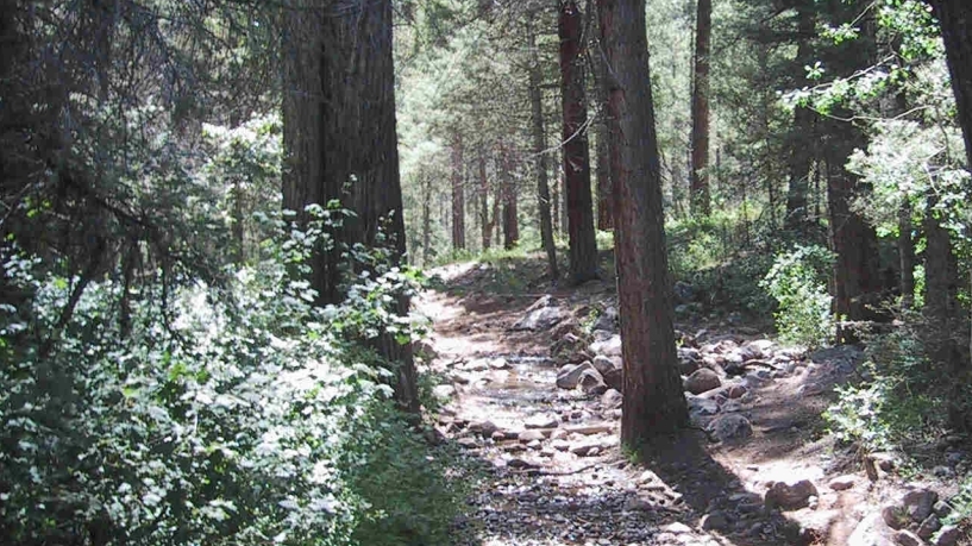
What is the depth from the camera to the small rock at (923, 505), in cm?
693.8
